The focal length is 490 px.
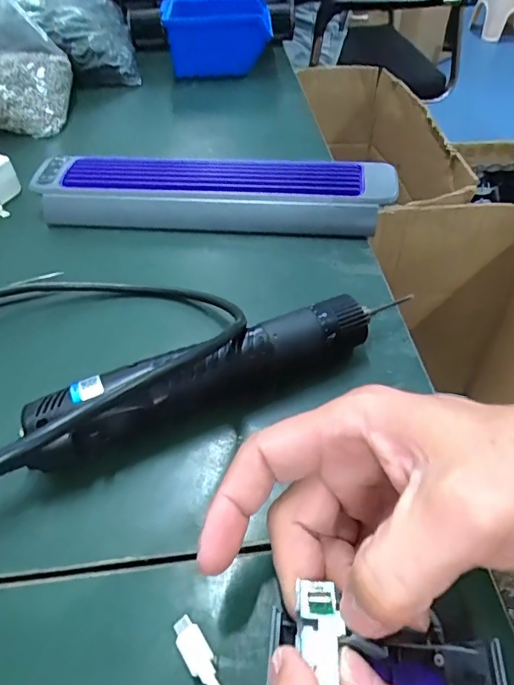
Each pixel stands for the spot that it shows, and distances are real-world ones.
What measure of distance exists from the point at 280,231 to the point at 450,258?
0.569 metres

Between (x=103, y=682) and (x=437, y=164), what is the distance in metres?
1.014

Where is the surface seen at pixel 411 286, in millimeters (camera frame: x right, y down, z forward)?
(286, -103, 900)

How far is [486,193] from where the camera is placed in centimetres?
130.7

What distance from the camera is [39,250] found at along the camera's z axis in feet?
1.346

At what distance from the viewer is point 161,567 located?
225mm

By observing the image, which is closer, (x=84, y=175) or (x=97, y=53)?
(x=84, y=175)

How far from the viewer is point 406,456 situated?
165 millimetres

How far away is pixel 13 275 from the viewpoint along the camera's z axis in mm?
403

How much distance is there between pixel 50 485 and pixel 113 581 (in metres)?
0.065

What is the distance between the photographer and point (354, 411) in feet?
0.587

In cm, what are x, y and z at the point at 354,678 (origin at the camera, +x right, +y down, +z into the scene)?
(3.0, 10.4, 15.0)

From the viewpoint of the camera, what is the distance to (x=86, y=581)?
221mm

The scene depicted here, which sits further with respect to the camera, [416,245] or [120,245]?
[416,245]

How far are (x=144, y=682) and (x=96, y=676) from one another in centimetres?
2.0

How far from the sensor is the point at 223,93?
0.584 m

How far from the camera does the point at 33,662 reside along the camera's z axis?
0.202m

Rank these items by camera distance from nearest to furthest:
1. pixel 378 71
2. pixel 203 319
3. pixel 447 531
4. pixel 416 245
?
1. pixel 447 531
2. pixel 203 319
3. pixel 416 245
4. pixel 378 71

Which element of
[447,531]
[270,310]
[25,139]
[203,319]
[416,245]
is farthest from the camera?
[416,245]

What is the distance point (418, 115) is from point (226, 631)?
3.586 feet

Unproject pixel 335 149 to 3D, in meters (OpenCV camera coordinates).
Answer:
(0.204, -0.501, 1.262)

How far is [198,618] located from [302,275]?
0.789ft
